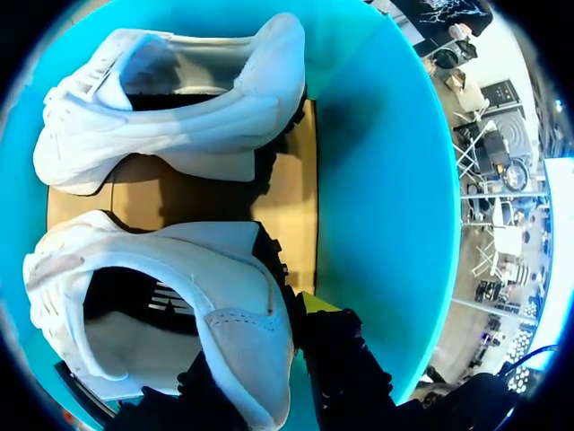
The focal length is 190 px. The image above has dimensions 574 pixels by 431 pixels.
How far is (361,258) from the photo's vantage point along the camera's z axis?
0.120m

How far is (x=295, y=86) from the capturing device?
7.7 cm

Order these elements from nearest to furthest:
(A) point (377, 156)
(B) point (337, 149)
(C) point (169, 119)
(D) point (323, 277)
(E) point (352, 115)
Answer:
(C) point (169, 119), (A) point (377, 156), (E) point (352, 115), (B) point (337, 149), (D) point (323, 277)

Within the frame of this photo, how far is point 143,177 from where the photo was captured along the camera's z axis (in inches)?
5.42

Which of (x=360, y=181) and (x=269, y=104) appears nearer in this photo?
(x=269, y=104)

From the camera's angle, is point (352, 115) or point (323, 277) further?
point (323, 277)

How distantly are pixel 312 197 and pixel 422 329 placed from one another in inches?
5.80

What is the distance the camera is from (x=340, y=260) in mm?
146

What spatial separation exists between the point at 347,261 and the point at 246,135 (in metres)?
0.112

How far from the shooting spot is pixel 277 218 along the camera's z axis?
173mm

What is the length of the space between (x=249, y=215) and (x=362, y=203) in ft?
0.315

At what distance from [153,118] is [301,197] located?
142mm

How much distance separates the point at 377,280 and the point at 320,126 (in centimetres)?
15.2

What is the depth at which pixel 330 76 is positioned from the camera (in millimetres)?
141

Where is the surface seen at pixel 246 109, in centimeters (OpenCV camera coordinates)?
(-1.9, -5.2, 7.7)

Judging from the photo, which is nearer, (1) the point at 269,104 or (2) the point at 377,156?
(1) the point at 269,104

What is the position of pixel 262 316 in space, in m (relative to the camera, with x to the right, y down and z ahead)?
(-0.008, 0.034, 0.060)

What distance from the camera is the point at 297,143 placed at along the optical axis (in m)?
0.178

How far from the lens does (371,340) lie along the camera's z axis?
0.098 meters

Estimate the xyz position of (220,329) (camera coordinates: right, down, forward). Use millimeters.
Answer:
(-21, 36, 52)

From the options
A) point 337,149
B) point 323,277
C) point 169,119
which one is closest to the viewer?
point 169,119

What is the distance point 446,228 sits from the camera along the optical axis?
0.061m

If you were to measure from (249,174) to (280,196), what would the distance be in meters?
0.037
